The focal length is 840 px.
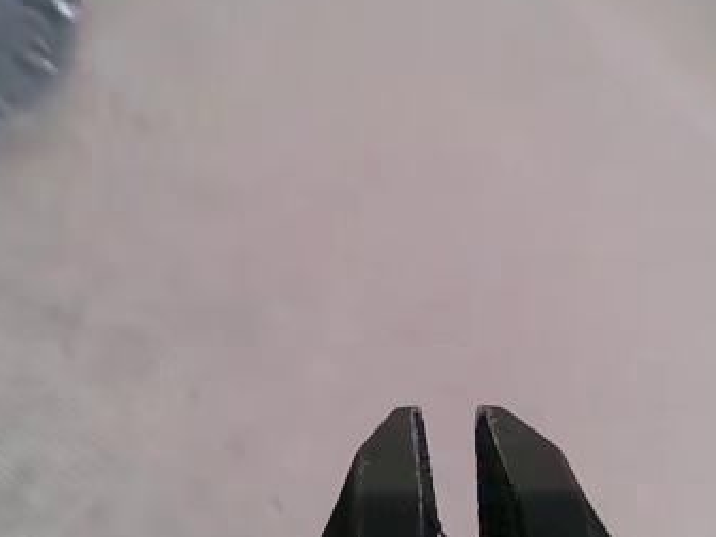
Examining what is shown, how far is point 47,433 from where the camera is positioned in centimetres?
15.0

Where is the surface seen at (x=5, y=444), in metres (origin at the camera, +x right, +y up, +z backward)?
(-0.063, -0.031, -0.147)

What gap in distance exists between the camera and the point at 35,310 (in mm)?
158

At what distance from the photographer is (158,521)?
0.151 m

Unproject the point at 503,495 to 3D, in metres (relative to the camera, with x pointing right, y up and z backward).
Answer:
(0.015, -0.023, -0.083)

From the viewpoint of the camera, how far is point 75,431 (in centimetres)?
15.2

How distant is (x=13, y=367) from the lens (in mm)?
153

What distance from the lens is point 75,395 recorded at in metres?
0.155

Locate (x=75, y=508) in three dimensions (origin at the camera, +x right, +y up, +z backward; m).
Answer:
(-0.050, -0.043, -0.147)

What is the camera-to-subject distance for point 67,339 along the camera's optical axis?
0.158 m

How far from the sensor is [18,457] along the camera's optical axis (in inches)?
5.78

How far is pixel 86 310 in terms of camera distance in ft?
0.531
